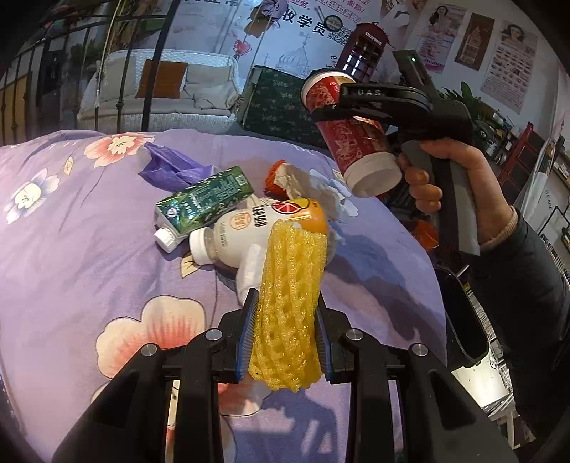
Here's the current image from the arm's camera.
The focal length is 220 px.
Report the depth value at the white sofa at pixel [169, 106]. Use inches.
About 42.7 in
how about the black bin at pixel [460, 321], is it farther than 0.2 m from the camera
Yes
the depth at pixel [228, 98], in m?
About 1.218 m
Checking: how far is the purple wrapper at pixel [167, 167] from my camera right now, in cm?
About 27.7 cm
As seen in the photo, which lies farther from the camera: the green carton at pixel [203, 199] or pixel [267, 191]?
Pixel [267, 191]
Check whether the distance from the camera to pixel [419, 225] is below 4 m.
Yes
